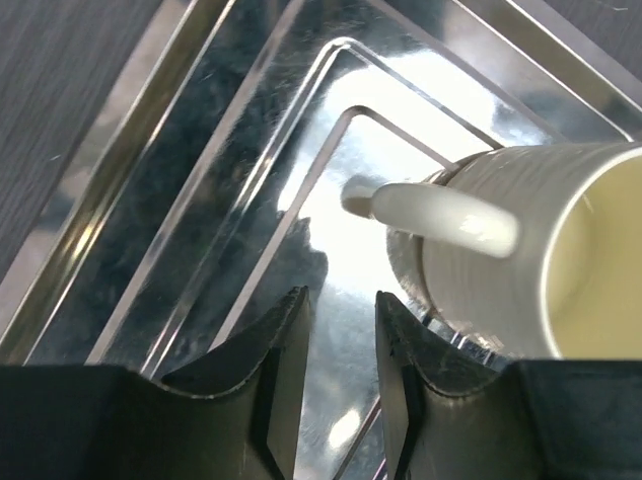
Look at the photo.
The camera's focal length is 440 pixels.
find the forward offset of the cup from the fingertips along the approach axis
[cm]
4.9
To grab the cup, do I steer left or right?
right
